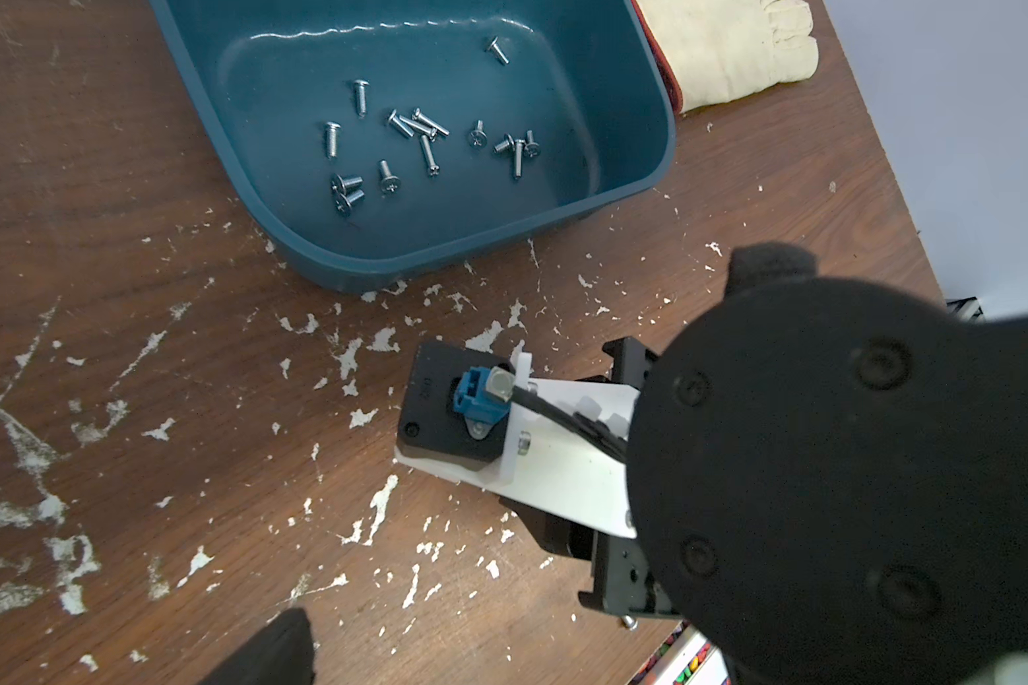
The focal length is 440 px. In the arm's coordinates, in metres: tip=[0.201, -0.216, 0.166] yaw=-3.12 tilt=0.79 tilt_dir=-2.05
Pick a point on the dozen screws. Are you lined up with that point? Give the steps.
Dozen screws: at (424, 138)
Where the gripper would land if it went straight down: (390, 544)
Error right in the image ≈ 0.006 m
Error up in the image ≈ 0.216 m
Image right, in the arm's axes = (cos(yaw), sin(yaw)) = (cos(-3.12), sin(-3.12)) = (-1.000, -0.022)
Image up, in the arm's axes = (-sin(yaw), cos(yaw)) = (0.022, -1.000)
Move = error right × image right + error up × image up = 0.006 × (-1.000, -0.022) + 0.216 × (0.022, -1.000) = (-0.001, -0.216) m
New position = tip + move = (0.201, -0.216) + (-0.001, -0.216) = (0.200, -0.432) m
Distance to move = √((-0.001)² + (-0.216)²) = 0.216 m
Lined up (within 0.02 m)? 0.216 ≥ 0.02, so no
